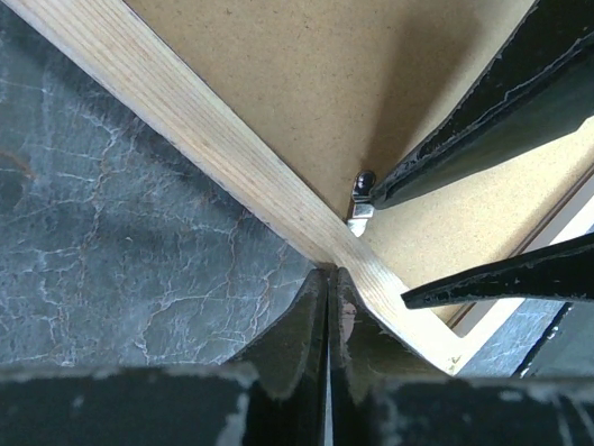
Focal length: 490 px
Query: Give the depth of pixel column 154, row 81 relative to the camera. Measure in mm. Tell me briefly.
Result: Seen from the camera, pixel column 154, row 81 lies at a depth of 103 millimeters.
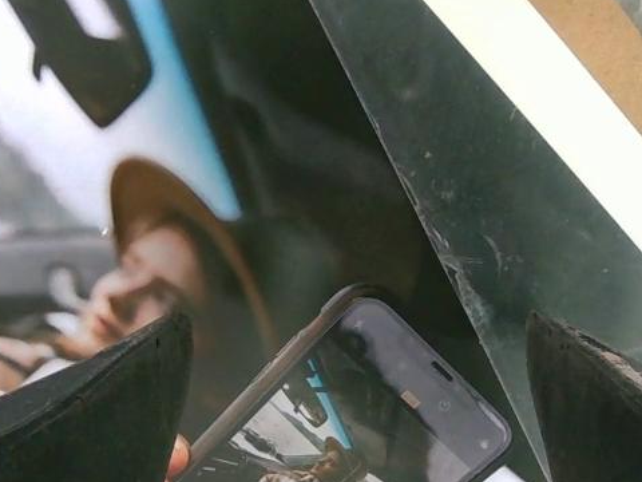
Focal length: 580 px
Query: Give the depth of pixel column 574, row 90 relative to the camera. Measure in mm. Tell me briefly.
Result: Seen from the camera, pixel column 574, row 90 lies at a depth of 132 millimeters.
